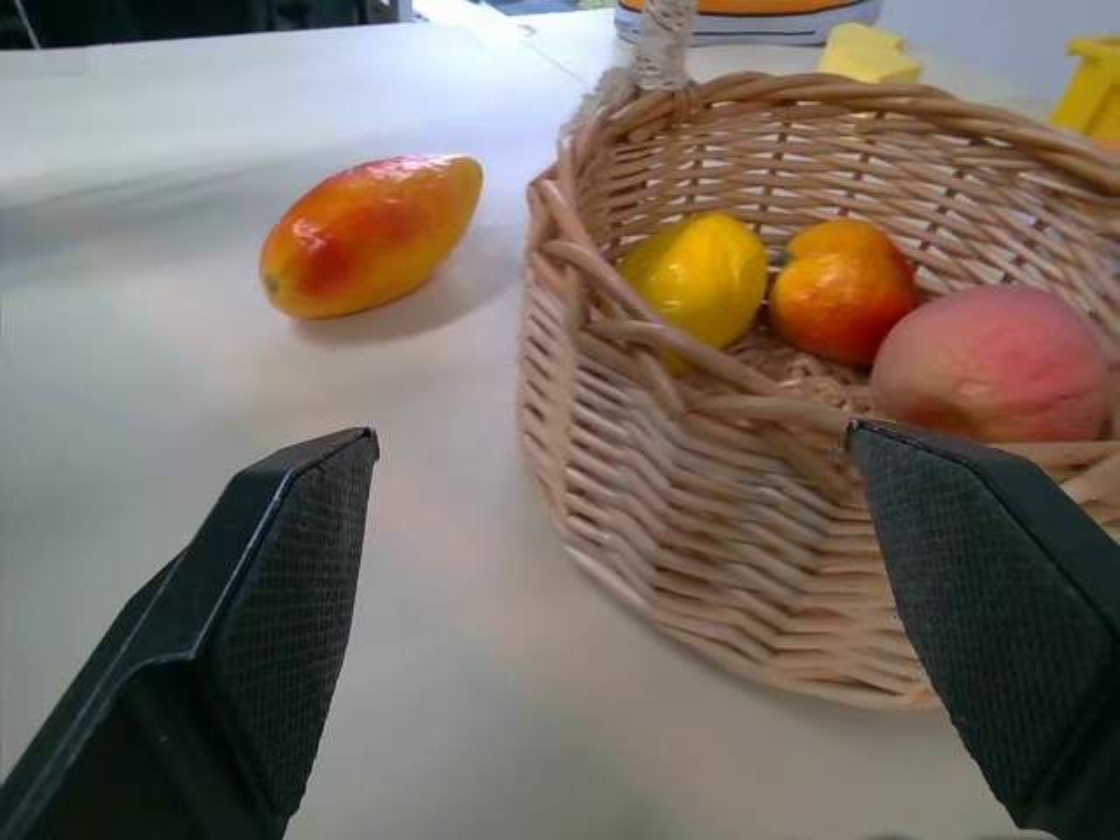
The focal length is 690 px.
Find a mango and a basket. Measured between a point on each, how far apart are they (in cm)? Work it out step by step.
Mango: pixel (368, 233), depth ≈ 27.8 cm
Basket: pixel (700, 508), depth ≈ 15.8 cm
Gap across the image ≈ 14.4 cm
Depth gap = 27.8 − 15.8 = 12.0 cm
Straight-line distance = √(gap across the image² + depth gap²) = √(14.4² + 12.0²) = 18.7 cm
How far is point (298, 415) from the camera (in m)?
0.26
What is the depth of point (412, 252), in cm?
29.5
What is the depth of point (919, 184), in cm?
26.4
